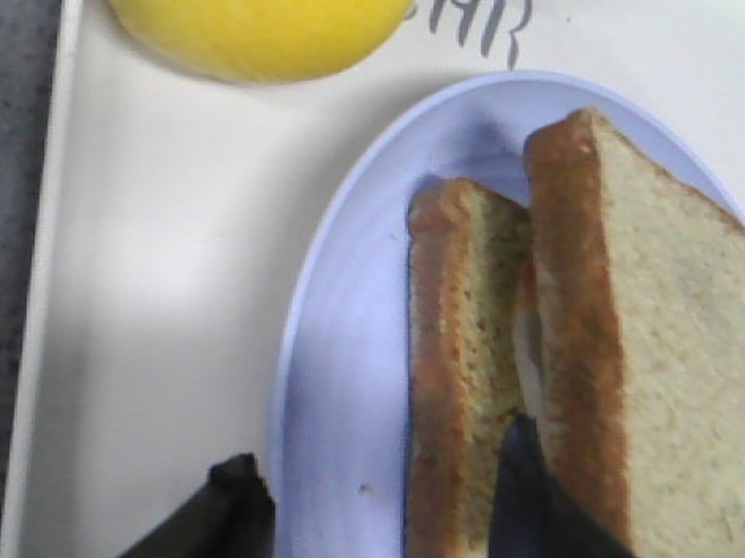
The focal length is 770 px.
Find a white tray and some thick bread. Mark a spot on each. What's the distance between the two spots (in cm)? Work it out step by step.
White tray: pixel (187, 185), depth ≈ 18.7 cm
Thick bread: pixel (472, 233), depth ≈ 20.1 cm
Offset across the image ≈ 7.0 cm
Depth offset = 20.1 − 18.7 = 1.4 cm
Distance = √(offset across the image² + depth offset²) = √(7.0² + 1.4²) = 7.1 cm
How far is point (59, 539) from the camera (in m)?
0.163
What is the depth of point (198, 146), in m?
0.189
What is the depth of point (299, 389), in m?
0.181
